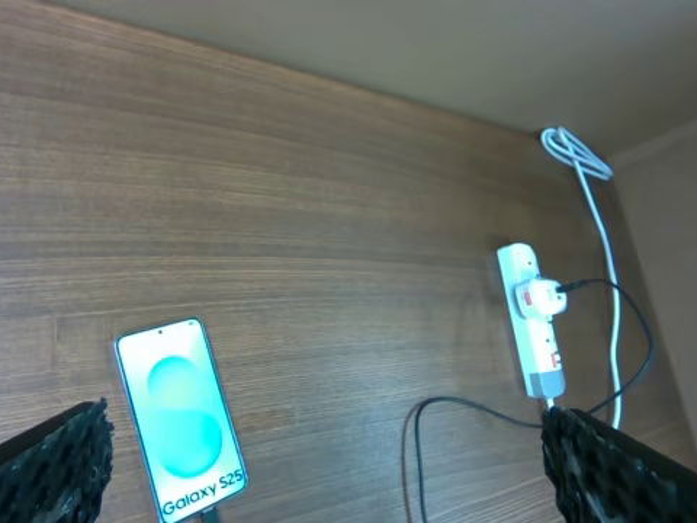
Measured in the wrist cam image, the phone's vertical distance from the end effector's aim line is 0.220 metres down.
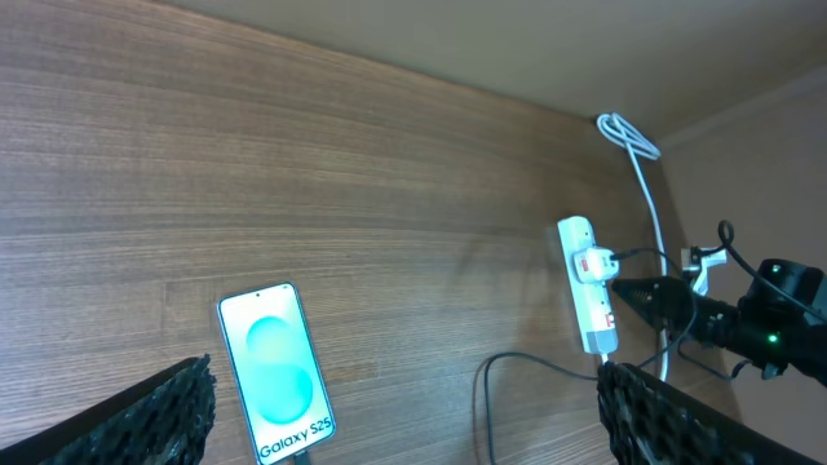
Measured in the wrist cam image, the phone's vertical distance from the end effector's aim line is 0.220 metres down.
